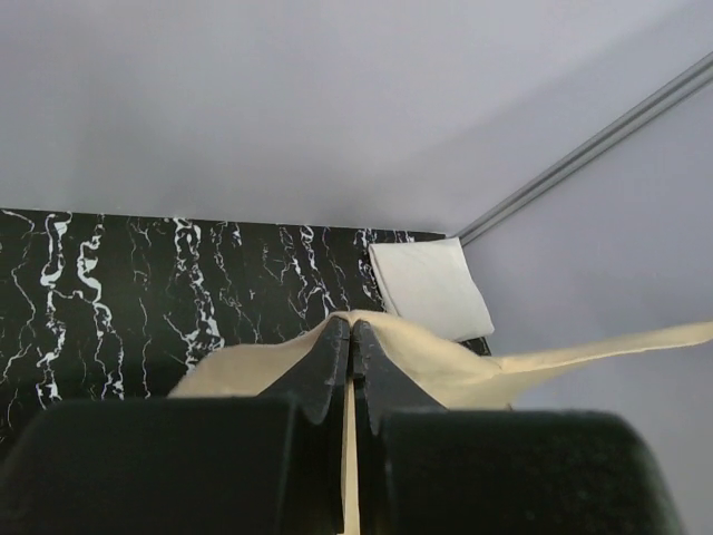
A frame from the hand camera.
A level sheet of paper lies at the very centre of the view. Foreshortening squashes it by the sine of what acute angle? 47°.
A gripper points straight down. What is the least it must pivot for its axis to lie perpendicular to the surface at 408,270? 3°.
